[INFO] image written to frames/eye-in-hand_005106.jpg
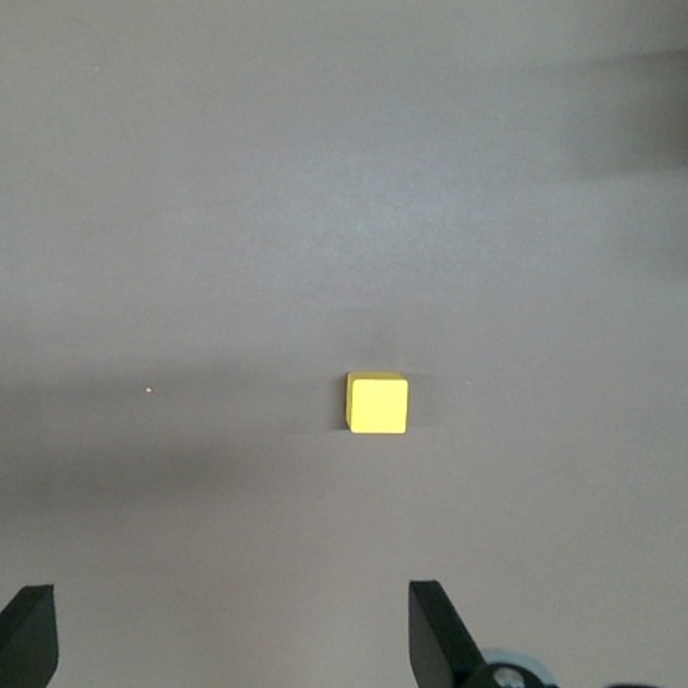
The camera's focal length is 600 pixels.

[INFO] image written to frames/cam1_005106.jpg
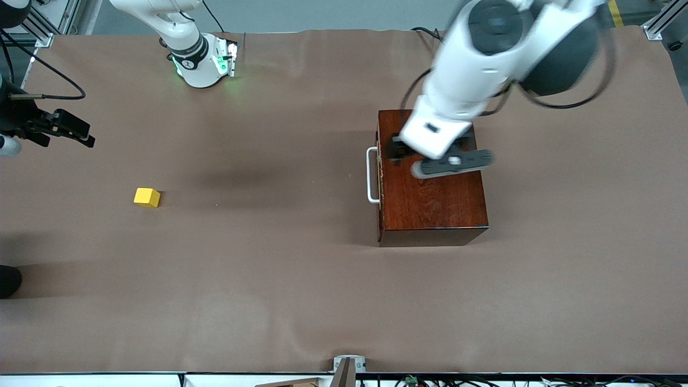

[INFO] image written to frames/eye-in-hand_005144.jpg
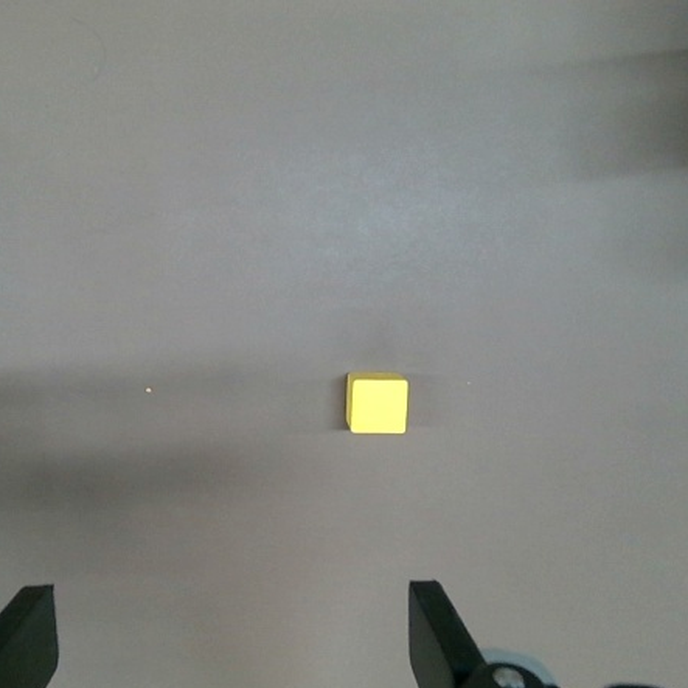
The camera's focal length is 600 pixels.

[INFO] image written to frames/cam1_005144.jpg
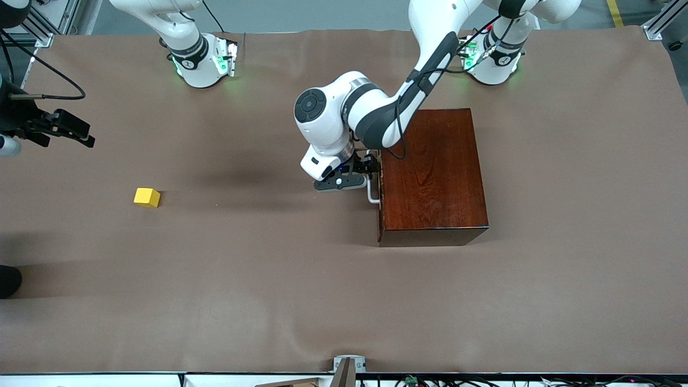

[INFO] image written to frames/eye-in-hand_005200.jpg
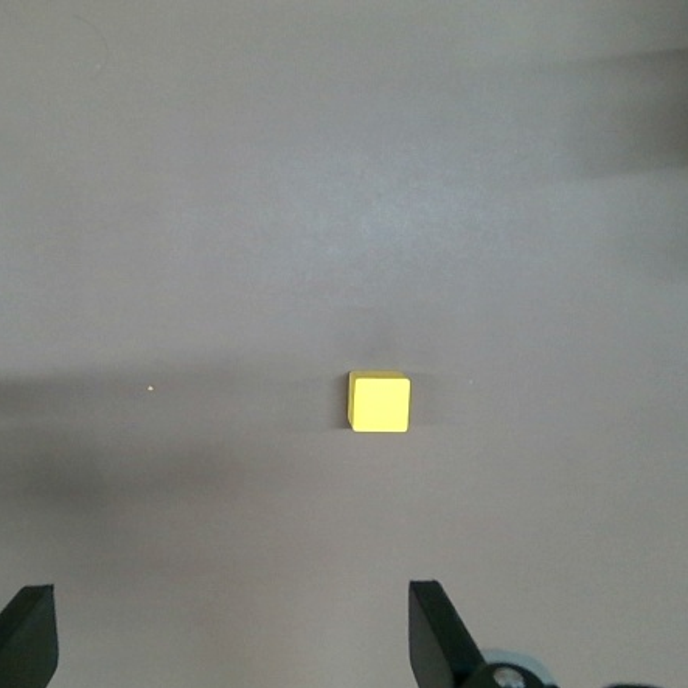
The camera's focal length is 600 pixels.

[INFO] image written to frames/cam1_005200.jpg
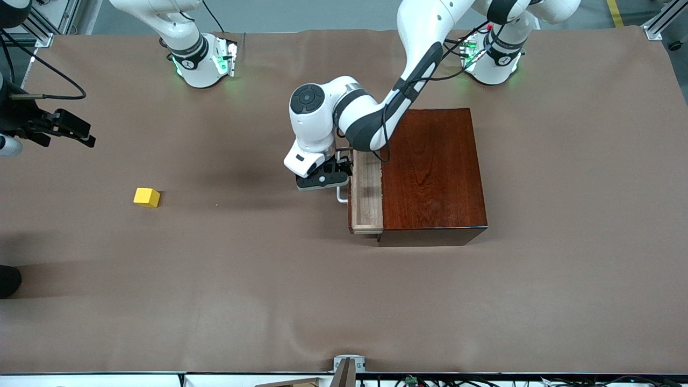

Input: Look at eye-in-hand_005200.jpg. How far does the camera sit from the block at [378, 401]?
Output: 54.9 centimetres.
